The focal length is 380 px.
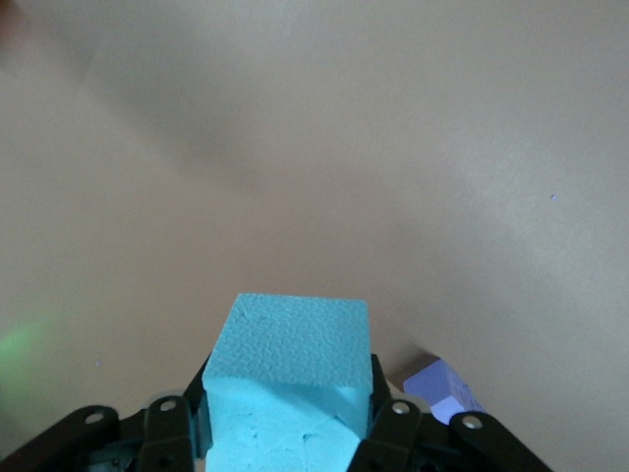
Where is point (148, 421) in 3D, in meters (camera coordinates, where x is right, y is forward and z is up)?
(-0.047, 0.106, -0.051)

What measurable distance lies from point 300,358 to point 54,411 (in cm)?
60.6

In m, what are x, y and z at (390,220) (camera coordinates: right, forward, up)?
(0.075, 0.392, 0.020)

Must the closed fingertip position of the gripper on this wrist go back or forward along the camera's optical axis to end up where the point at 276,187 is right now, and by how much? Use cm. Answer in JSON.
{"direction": "forward", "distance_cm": 22.4}

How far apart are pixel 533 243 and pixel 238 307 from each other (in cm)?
34.0

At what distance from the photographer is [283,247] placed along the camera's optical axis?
41.6 cm

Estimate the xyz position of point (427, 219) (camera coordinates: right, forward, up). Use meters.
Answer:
(0.112, 0.389, 0.021)

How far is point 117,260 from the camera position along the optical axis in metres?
0.441

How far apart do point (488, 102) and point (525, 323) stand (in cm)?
24.7

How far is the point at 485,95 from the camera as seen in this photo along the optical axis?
0.337 metres

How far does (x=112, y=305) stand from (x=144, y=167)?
188 millimetres

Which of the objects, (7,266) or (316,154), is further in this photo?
(7,266)

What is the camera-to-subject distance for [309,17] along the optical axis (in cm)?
32.5

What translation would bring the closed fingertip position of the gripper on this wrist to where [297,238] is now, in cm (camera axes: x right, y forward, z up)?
(-1.1, 24.5, 6.4)

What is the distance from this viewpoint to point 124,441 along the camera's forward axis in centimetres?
10.4

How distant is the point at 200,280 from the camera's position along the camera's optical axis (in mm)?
442

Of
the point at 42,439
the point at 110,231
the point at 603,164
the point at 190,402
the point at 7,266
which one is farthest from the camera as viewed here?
the point at 7,266

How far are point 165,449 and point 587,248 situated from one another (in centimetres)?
43.2

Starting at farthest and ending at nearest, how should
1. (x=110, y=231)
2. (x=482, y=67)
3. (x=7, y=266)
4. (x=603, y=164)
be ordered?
1. (x=7, y=266)
2. (x=110, y=231)
3. (x=603, y=164)
4. (x=482, y=67)

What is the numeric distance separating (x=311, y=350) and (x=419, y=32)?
0.980 feet

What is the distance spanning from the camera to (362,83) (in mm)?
342

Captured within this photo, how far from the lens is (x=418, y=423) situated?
0.108 m

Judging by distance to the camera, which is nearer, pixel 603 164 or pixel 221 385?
pixel 221 385

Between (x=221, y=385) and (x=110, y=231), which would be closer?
(x=221, y=385)

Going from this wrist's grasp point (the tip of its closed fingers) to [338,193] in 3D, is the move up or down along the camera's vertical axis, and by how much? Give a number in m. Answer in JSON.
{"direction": "up", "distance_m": 0.110}

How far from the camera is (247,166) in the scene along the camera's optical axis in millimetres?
383

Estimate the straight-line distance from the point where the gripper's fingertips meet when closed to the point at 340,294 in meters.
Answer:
0.271
